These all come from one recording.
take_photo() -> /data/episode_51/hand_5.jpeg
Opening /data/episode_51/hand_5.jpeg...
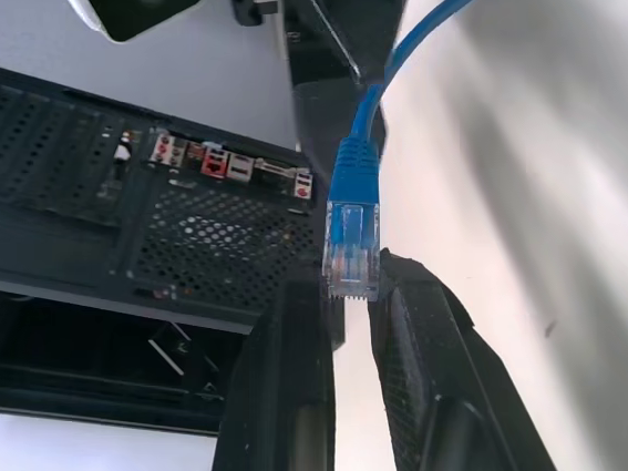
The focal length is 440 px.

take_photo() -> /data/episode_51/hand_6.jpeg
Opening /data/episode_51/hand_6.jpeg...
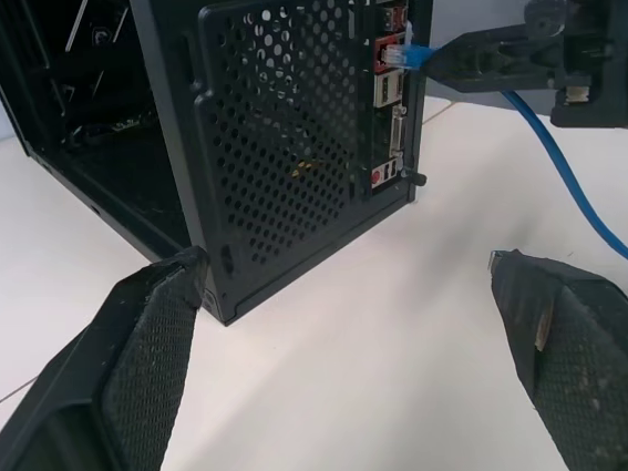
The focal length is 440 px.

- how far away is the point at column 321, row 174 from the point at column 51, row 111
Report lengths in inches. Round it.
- approximately 14 inches
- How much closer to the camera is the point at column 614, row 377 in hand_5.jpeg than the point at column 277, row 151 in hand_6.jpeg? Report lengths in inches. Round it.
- 4 inches
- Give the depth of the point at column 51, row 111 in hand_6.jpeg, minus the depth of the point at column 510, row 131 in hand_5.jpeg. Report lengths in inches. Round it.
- 11 inches
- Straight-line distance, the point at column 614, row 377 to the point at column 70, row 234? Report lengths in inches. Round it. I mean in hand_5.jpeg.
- approximately 13 inches
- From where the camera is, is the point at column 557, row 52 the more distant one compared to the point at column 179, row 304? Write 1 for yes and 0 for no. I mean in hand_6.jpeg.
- 1
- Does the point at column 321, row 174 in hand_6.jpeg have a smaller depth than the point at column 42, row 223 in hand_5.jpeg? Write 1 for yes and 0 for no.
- 1
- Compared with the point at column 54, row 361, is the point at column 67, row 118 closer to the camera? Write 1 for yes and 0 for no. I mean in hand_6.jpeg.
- 0
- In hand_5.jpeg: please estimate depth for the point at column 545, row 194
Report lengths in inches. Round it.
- approximately 6 inches
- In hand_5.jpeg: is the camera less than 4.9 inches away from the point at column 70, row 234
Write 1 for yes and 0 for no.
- 0
